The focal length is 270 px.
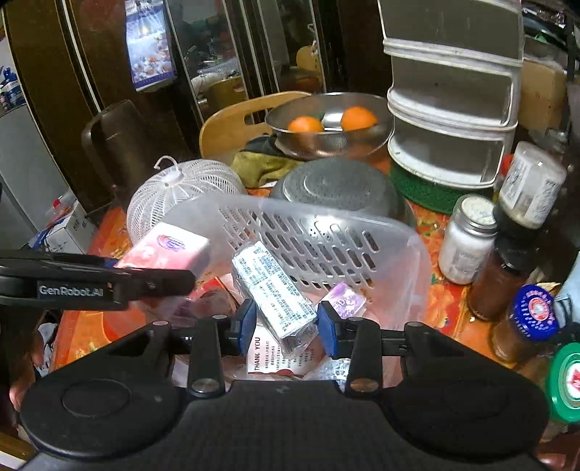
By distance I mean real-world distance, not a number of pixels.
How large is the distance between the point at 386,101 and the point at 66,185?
1.787 m

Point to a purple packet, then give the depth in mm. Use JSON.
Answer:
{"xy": [342, 299], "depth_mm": 275}

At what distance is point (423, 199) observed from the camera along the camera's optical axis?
15.86 inches

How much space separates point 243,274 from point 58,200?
1.501 meters

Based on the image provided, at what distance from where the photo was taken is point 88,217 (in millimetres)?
1049

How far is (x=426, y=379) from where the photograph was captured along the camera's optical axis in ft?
0.176

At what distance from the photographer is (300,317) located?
13.3 centimetres

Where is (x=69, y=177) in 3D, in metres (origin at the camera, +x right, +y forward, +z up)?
(-0.971, 0.891, 0.285)

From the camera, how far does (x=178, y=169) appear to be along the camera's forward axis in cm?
42.9

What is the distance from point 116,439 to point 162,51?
99.4 centimetres

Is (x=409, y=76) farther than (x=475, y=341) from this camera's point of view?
Yes

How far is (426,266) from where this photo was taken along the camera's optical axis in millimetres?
189

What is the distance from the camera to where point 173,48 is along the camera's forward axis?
69.9 centimetres

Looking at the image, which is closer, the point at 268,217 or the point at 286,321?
the point at 286,321

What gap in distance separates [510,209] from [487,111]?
168 millimetres

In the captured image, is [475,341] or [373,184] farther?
[373,184]

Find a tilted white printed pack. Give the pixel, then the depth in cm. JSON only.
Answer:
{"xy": [275, 293], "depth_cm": 14.4}

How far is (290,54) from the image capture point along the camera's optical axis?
169.9 cm

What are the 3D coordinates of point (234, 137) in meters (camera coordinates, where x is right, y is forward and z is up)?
(-0.154, 0.742, 0.304)

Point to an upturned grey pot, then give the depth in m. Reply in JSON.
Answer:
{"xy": [341, 188], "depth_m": 0.366}

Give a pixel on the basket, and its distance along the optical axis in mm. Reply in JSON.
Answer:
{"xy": [326, 224], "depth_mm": 259}

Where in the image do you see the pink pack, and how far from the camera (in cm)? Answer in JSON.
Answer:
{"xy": [170, 249], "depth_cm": 18.7}
